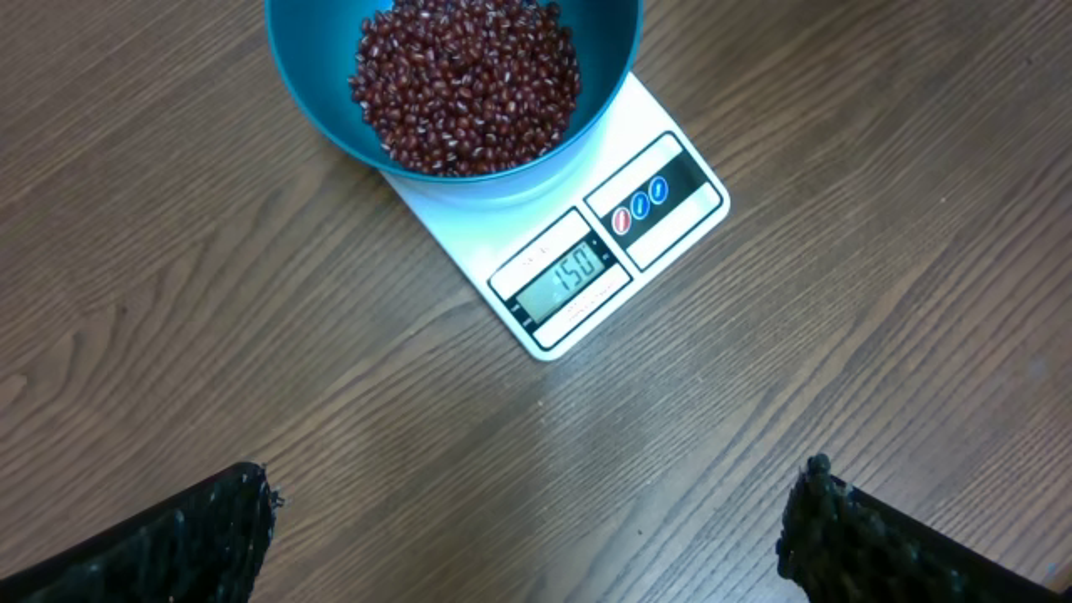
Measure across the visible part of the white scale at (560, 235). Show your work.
Actual size ~ 15.1 cm
Opposite edges: (465, 272), (663, 110)
Size in pixels = sqrt((663 - 465)**2 + (272 - 110)**2) = 256 px
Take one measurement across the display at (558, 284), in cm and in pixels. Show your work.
Actual size ~ 5.2 cm
Opposite edges: (528, 311), (595, 253)
Size in pixels = sqrt((595 - 528)**2 + (311 - 253)**2) = 89 px
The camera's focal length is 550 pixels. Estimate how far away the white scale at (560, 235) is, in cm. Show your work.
Depth = focal length * actual size / size in pixels = 550 * 15.1 / 256 = 32.4 cm
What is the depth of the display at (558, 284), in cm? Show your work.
Depth = focal length * actual size / size in pixels = 550 * 5.2 / 89 = 32.1 cm
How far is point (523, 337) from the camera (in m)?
0.313
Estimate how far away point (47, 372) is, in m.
0.319
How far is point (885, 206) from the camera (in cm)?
34.3
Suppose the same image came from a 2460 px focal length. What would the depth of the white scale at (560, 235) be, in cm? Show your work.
Depth = focal length * actual size / size in pixels = 2460 * 15.1 / 256 = 145.1 cm
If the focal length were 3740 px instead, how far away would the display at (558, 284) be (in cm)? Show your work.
Depth = focal length * actual size / size in pixels = 3740 * 5.2 / 89 = 218.5 cm
